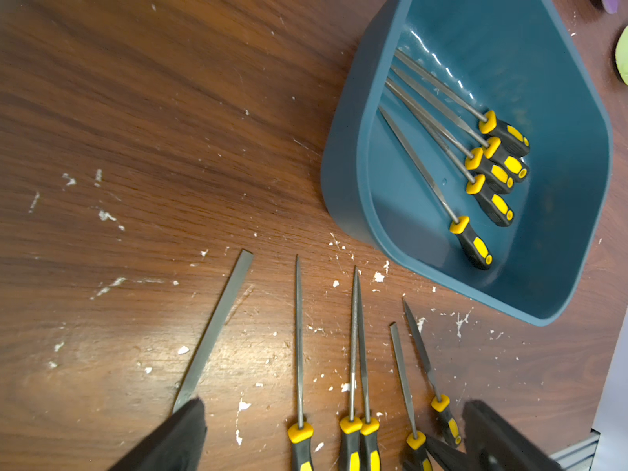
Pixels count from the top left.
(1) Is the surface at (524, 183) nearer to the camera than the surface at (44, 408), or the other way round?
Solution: the surface at (44, 408)
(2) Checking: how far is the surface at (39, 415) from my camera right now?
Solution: 13.0 cm
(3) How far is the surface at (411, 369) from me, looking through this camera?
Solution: 23.6 cm
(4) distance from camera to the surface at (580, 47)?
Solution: 30.0 cm
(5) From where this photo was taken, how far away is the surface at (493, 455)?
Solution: 6.3 cm
